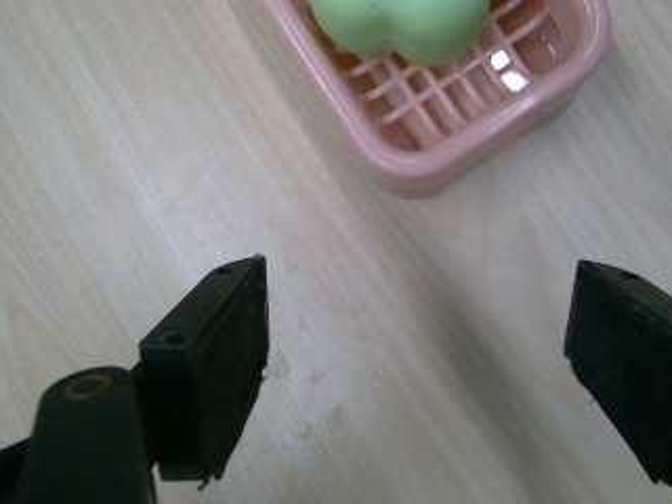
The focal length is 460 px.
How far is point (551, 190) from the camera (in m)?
0.164
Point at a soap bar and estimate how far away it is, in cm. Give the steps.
Position in the image: (427, 30)
Endpoints: (326, 32), (479, 32)
Size in pixels = 479 - 326 = 153 px
Actual size ≈ 4.4 cm
Depth = focal length * actual size / size in pixels = 460 * 4.4 / 153 = 13.2 cm
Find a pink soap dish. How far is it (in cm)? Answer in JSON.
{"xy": [431, 118], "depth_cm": 15.2}
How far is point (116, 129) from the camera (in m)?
0.182
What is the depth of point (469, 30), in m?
0.123
